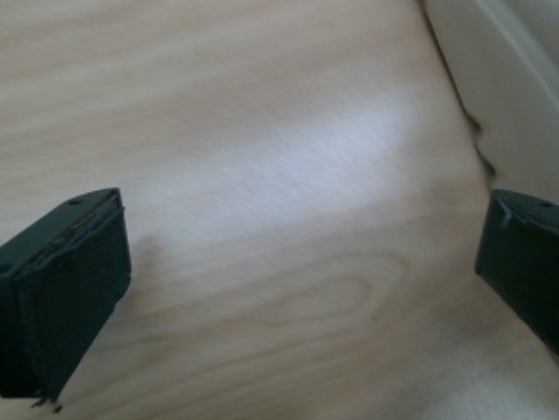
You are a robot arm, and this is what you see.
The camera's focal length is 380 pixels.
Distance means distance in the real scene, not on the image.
The spot at pixel (416, 391) and the spot at pixel (500, 312): distance? Roughly is fine.
About 3 cm, straight-line.
Distance of the spot at pixel (345, 167) from the lens? Roughly is fine.
Around 13 cm.
How far does the camera sit from the spot at pixel (416, 391)? Roughly is fine.
The camera is 11 cm from the spot at pixel (416, 391).
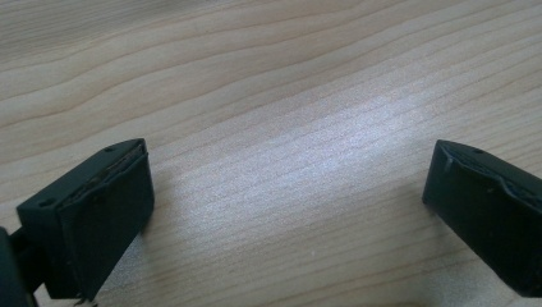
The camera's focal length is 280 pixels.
The spot at pixel (504, 51) and the spot at pixel (36, 24): distance? Roughly is fine.
About 22 cm, straight-line.
Distance of the spot at pixel (472, 94) from the lens? Roughly is fine.
Around 12 cm.
How far does the camera sit from the spot at pixel (265, 136)? Roughly is fine.
The camera is 11 cm from the spot at pixel (265, 136).
